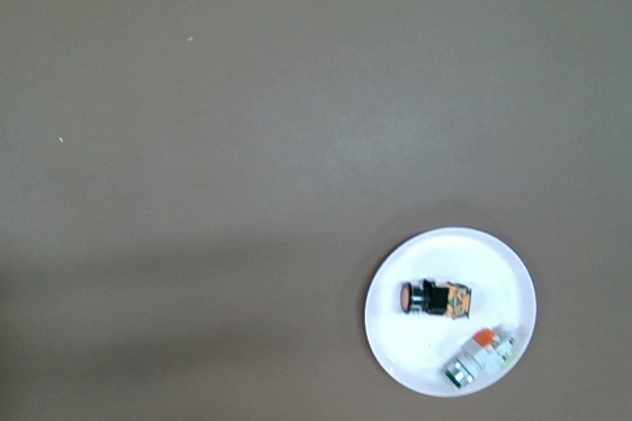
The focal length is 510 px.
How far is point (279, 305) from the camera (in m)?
0.552
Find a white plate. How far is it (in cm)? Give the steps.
Pixel: (412, 345)
Endpoints: (365, 312), (535, 312)
Size in the image = 535 - 365 = 170 px
Physical size ≈ 18.4 cm
Distance = focal length × physical size / size in the image = 510 × 18.4 / 170 = 55.2 cm
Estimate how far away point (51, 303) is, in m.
0.546
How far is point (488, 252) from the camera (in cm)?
53.7
